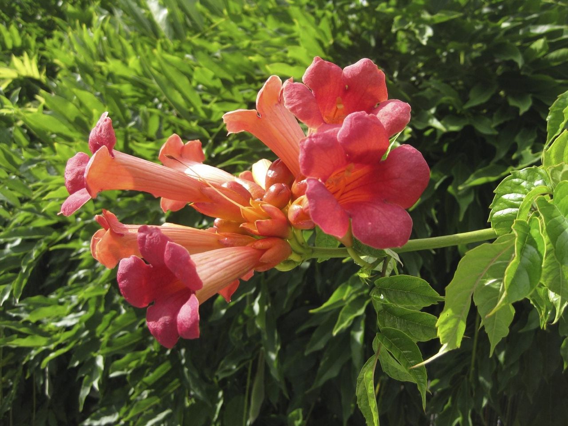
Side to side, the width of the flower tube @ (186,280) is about two inches.
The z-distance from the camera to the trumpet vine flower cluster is thirteen inches.
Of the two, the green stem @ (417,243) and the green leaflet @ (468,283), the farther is the green stem.
